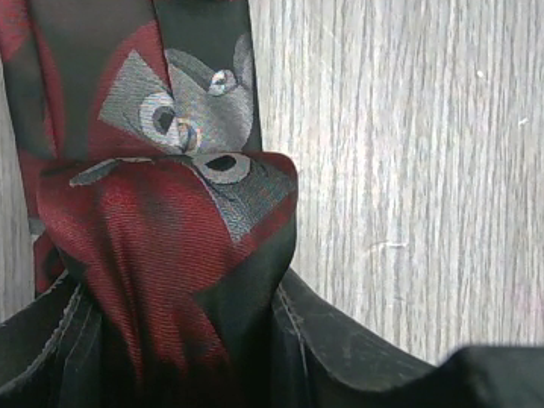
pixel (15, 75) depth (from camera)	14.5 cm
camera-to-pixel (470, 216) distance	17.7 cm
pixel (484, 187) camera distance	17.7 cm
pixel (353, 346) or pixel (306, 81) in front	pixel (353, 346)
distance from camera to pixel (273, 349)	10.6 cm
